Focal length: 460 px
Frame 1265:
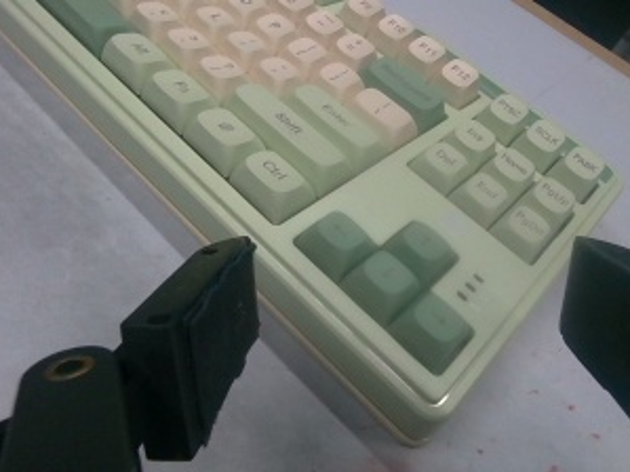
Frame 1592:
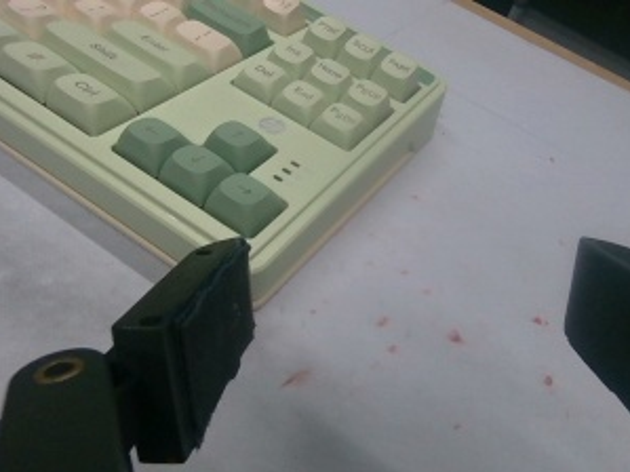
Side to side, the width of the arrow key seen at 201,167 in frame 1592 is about 17mm.
